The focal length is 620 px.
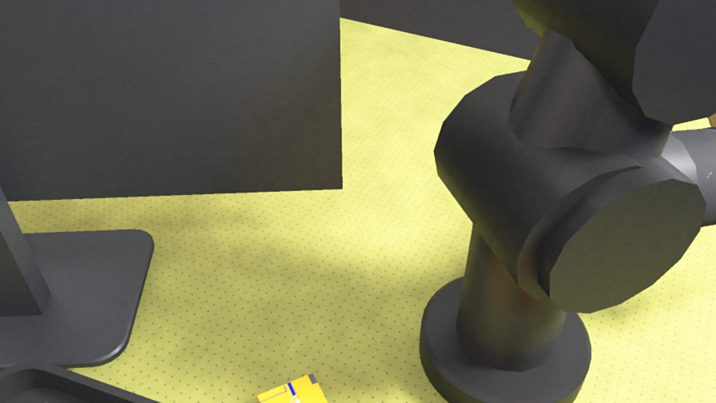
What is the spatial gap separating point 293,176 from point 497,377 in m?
0.231

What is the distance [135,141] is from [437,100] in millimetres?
500

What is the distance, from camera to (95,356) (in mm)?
533

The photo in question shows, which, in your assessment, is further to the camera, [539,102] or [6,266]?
[6,266]

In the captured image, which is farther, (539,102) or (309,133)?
(309,133)

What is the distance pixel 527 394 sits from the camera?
0.478 m

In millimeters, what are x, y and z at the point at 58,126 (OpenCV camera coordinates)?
(-229, -57, 471)

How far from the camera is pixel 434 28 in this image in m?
2.505

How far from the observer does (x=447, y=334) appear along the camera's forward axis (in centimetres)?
52.1

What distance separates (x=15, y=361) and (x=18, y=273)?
0.075 m

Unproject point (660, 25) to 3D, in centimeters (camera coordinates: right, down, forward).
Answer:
(14.2, -8.2, 28.8)

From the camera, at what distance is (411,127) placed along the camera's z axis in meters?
0.827

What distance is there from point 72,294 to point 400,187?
0.368 metres

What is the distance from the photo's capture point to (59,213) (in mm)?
692

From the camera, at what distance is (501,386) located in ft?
1.584

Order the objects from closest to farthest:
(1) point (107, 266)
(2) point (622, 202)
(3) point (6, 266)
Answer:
(2) point (622, 202) < (3) point (6, 266) < (1) point (107, 266)

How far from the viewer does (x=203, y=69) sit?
448mm

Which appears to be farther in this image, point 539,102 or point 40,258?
point 40,258

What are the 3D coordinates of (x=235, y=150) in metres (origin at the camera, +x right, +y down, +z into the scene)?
(-0.099, -0.041, 0.496)

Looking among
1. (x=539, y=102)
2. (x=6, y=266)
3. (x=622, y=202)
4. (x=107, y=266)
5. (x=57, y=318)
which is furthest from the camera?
(x=107, y=266)

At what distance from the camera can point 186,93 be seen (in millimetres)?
460

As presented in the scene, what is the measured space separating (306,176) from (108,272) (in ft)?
0.792

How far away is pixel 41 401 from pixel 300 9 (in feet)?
1.244
